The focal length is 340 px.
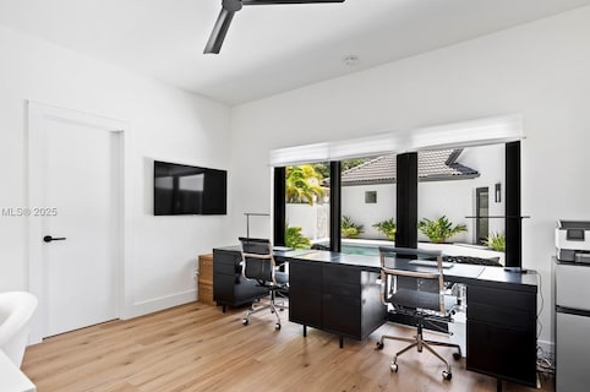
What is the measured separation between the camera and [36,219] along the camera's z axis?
120 inches

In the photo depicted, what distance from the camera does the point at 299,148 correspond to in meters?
4.18

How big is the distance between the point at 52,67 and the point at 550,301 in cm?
481

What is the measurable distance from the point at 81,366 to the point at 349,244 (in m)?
2.85

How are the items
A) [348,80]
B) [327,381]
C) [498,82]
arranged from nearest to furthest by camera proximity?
[327,381], [498,82], [348,80]

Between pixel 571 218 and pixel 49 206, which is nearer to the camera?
pixel 571 218

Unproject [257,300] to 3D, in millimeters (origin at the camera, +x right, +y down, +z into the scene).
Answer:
(-494, 1384, 4335)

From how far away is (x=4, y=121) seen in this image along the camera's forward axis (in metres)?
2.89

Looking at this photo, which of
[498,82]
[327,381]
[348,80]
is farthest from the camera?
[348,80]

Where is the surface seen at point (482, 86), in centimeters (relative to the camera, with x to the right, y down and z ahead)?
(168, -97, 308)

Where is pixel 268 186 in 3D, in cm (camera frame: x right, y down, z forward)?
(-36, -11, 459)

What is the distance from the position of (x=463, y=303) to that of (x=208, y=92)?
380 cm

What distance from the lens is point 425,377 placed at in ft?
8.06

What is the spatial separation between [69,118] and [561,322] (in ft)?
14.4

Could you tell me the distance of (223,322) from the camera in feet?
11.8

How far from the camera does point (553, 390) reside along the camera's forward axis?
2263 mm

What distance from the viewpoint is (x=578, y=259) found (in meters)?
2.20

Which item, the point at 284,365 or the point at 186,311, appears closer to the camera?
the point at 284,365

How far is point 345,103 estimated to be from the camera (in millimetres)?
3932

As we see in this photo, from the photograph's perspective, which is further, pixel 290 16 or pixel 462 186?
pixel 462 186

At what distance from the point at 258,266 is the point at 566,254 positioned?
258 centimetres

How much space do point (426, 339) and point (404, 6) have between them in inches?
112

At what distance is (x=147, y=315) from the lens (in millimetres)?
3795
